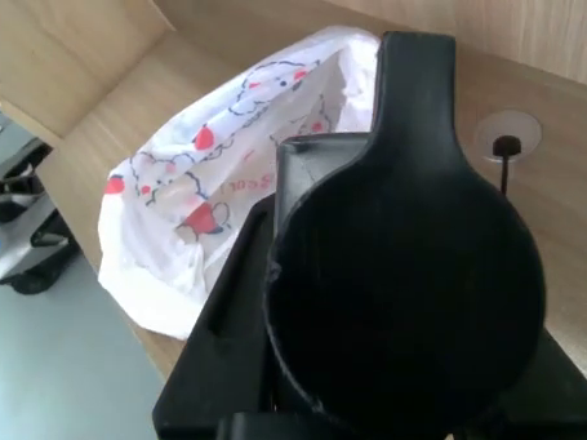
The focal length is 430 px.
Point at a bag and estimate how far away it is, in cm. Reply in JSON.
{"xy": [186, 187], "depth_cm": 45.9}
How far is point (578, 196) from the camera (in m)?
0.347
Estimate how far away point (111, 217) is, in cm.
38.8
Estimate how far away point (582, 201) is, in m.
0.345
